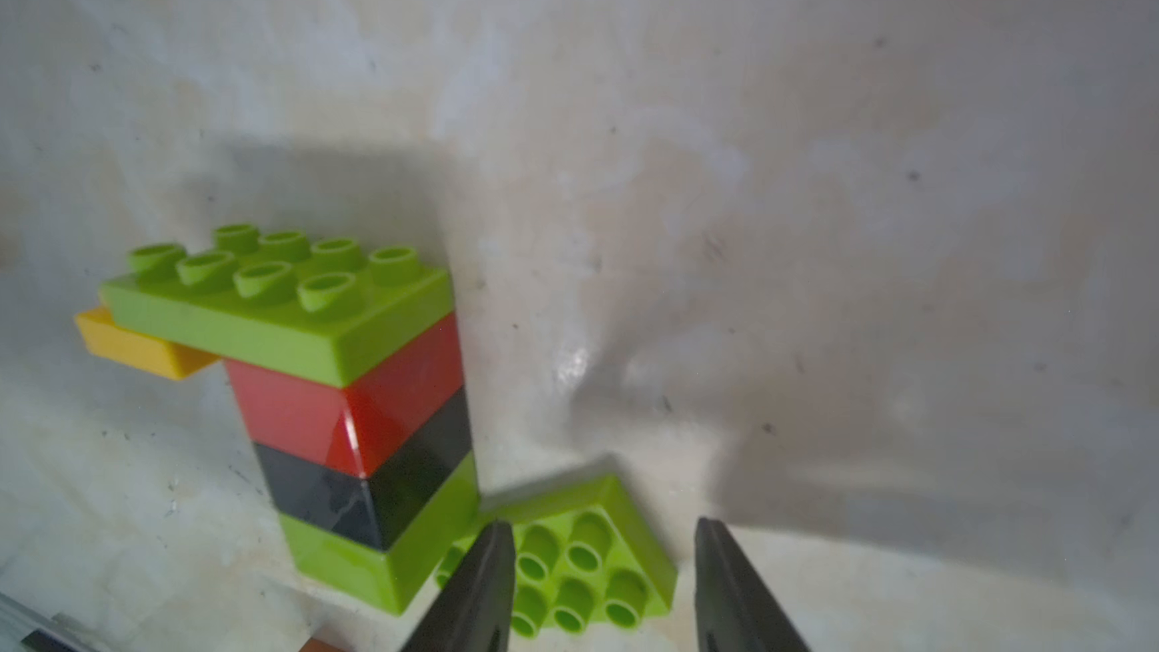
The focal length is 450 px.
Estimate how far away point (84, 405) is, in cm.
19.6
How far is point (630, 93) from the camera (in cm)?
7.5
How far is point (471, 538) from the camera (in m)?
0.118
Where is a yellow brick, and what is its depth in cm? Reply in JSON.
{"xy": [146, 353], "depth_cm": 10.0}
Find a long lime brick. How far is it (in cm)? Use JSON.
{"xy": [595, 566], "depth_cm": 10.4}
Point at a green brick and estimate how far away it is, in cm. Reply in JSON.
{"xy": [301, 308], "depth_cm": 8.8}
